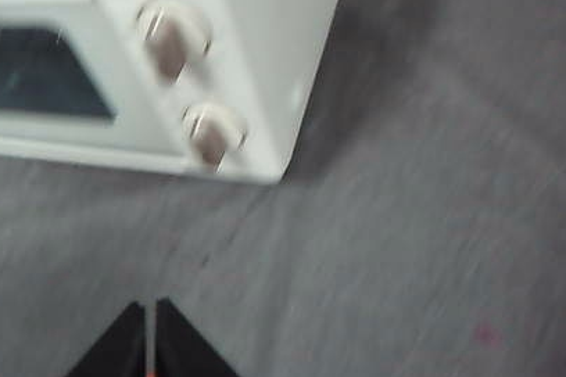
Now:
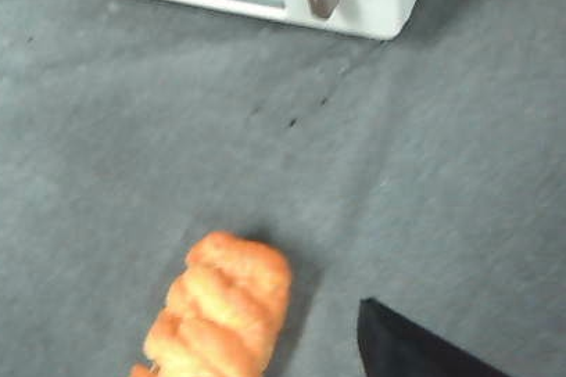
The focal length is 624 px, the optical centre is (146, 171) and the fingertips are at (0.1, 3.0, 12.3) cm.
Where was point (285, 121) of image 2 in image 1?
[197, 261]
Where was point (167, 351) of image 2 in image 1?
out of view
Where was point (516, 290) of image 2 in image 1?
out of view
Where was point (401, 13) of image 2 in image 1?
[280, 159]
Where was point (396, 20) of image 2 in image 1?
[276, 166]
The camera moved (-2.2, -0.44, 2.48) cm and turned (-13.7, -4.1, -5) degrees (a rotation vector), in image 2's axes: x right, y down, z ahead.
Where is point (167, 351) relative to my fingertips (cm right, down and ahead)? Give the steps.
In image 1: out of view, so can't triangulate
Depth by eye ~ 30.1 cm
Right of the camera = (x - centre x) * depth / focal length = (167 - 146) * 30.1 / 624 = 1.0 cm
Down from the camera = (y - centre y) * depth / focal length = (351 - 171) * 30.1 / 624 = 8.7 cm
From the fingertips = (right, down, depth) - fingertips = (1.0, 8.7, 30.1) - (0.1, 3.0, 12.3) = (0.9, 5.7, 17.8) cm
Is that point where the fingertips would close? no
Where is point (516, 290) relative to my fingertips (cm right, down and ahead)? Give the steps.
In image 1: out of view, so can't triangulate
Depth by eye ~ 29.4 cm
Right of the camera = (x - centre x) * depth / focal length = (516 - 146) * 29.4 / 624 = 17.4 cm
Down from the camera = (y - centre y) * depth / focal length = (290 - 171) * 29.4 / 624 = 5.6 cm
From the fingertips = (right, down, depth) - fingertips = (17.4, 5.6, 29.4) - (0.1, 3.0, 12.3) = (17.3, 2.6, 17.1) cm
Is that point where the fingertips would close? no
